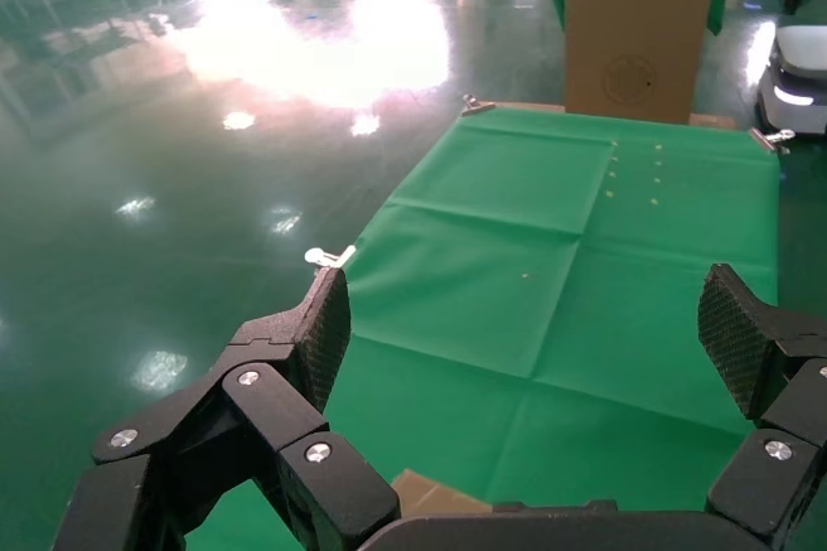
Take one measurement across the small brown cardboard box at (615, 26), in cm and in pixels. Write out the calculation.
True span ≈ 38.2 cm
Opposite edges: (567, 21), (702, 35)
Span in the image = √((702 − 567)² + (35 − 21)²) = 136 px
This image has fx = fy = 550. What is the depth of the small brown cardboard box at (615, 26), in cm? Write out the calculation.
Distance from the camera = focal length × true span ÷ span in the image = 550 × 38.2 ÷ 136 = 154.5 cm
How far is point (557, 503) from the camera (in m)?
0.530
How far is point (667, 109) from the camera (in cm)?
170.0
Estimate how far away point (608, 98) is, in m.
1.715
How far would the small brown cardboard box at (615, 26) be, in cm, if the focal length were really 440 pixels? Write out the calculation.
Distance from the camera = focal length × true span ÷ span in the image = 440 × 38.2 ÷ 136 = 123.6 cm
